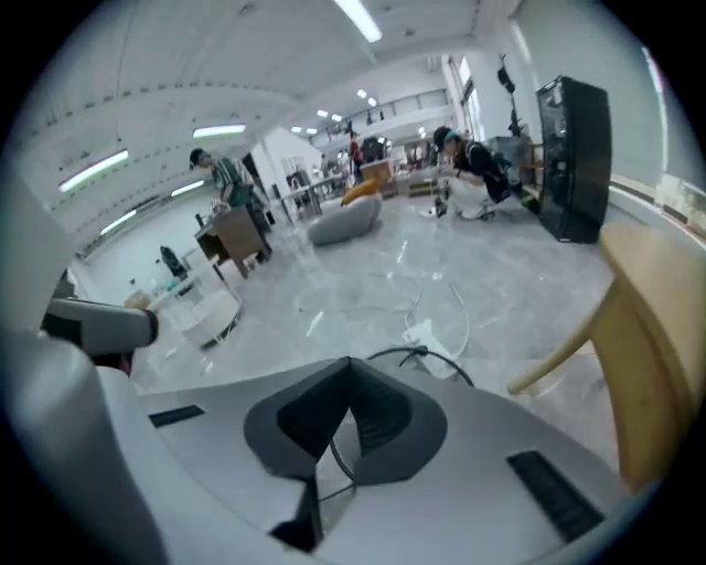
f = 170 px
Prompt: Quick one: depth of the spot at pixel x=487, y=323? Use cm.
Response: 51

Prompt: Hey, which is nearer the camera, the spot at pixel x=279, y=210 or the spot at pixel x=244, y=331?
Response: spot at pixel x=244, y=331

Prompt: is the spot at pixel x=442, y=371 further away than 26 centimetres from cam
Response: Yes

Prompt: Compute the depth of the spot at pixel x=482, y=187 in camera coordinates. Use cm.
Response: 104

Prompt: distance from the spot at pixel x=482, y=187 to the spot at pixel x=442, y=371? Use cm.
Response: 142

